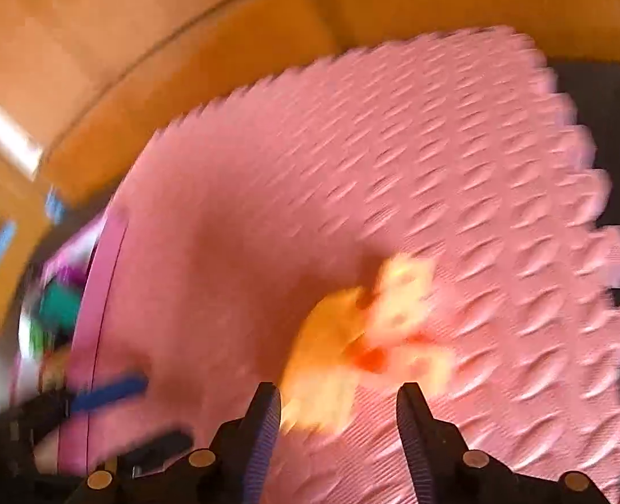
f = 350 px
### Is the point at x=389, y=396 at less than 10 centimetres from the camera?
nope

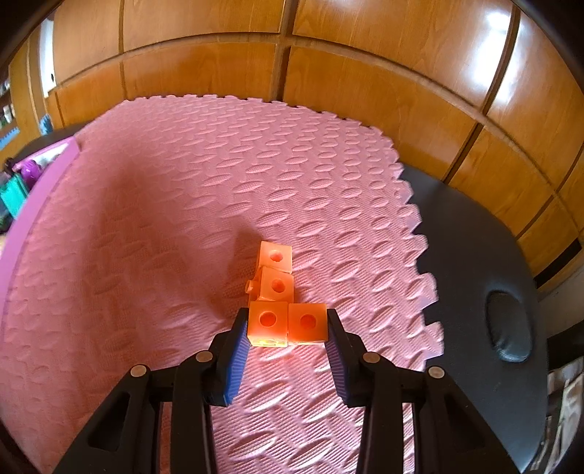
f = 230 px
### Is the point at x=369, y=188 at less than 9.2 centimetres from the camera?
nope

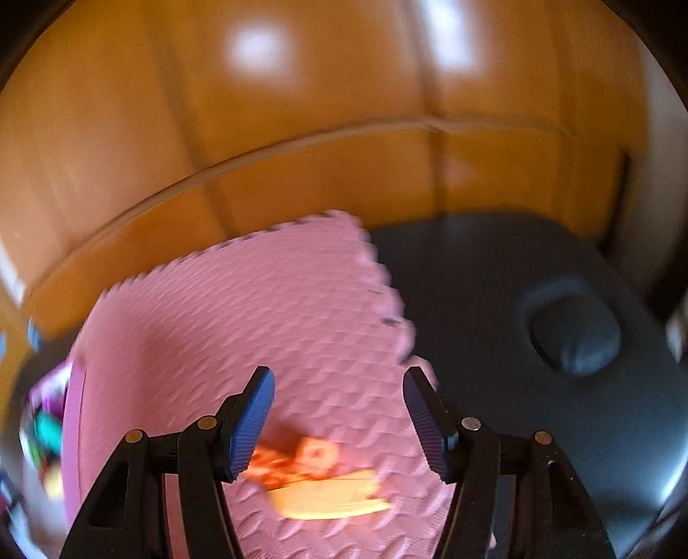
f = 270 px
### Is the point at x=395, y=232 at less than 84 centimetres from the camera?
yep

